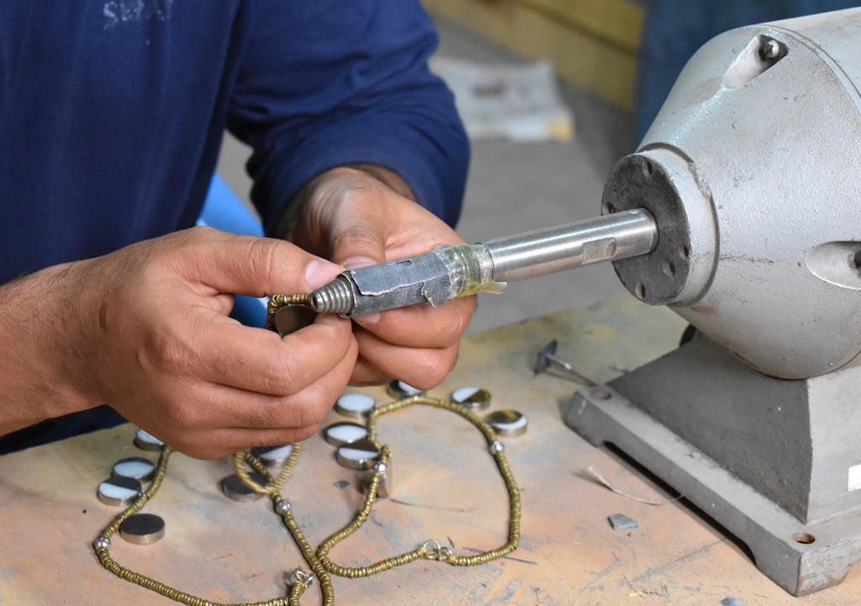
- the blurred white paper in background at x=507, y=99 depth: 257.7 centimetres
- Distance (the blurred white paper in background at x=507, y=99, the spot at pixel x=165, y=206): 167.0 centimetres
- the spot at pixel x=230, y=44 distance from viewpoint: 94.0 centimetres
